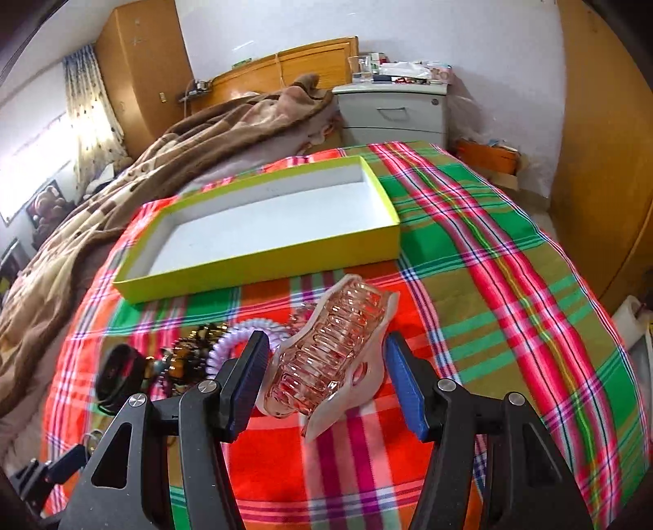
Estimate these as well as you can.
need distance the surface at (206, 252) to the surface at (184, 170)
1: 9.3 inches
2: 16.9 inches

2: 16.9 inches

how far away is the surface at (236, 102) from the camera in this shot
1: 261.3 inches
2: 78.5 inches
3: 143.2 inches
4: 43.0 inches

4: 43.0 inches

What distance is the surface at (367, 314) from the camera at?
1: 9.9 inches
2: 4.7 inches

2: 4.7 inches

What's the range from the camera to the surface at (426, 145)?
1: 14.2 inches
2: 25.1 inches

1: 14.2 inches

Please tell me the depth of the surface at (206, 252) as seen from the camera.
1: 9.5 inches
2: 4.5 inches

1: 9.5 inches

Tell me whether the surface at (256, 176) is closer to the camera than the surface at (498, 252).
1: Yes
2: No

2: No

